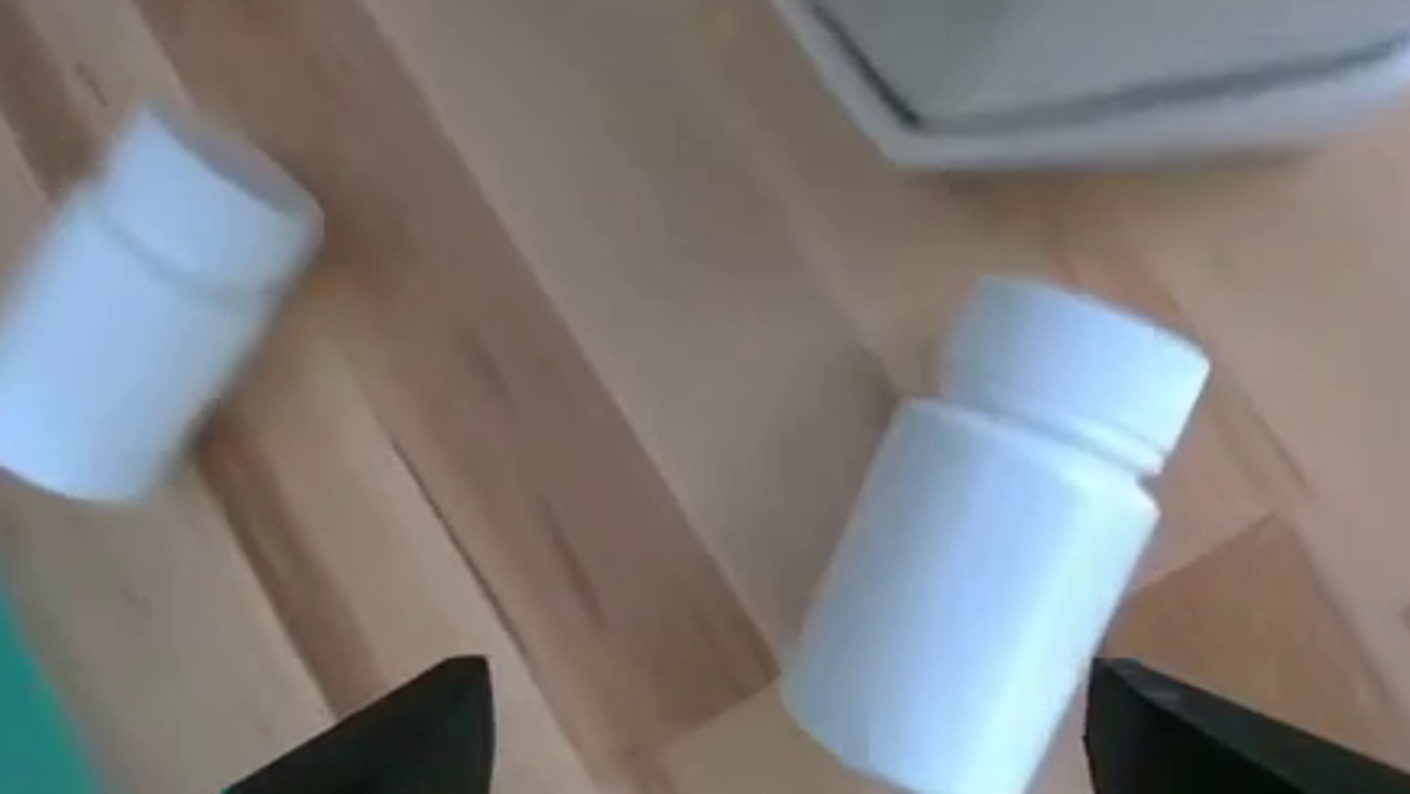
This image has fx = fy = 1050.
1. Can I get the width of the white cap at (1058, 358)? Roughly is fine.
The real width of the white cap at (1058, 358) is roughly 16 mm.
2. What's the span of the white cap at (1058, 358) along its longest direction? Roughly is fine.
The longest side of the white cap at (1058, 358) is approximately 33 mm.
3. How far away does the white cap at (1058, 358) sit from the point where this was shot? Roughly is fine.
The white cap at (1058, 358) has a depth from the camera of 139 mm.
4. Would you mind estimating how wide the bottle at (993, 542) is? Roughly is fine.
The physical width of the bottle at (993, 542) comes out to 39 mm.
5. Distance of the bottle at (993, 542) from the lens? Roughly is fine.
Relative to the camera, the bottle at (993, 542) sits at a depth of 142 mm.
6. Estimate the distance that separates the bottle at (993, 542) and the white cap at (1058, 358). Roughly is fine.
The real-world distance between the bottle at (993, 542) and the white cap at (1058, 358) is approximately 26 mm.
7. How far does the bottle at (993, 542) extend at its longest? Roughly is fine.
Judging from the image, the bottle at (993, 542) is about 70 mm long.
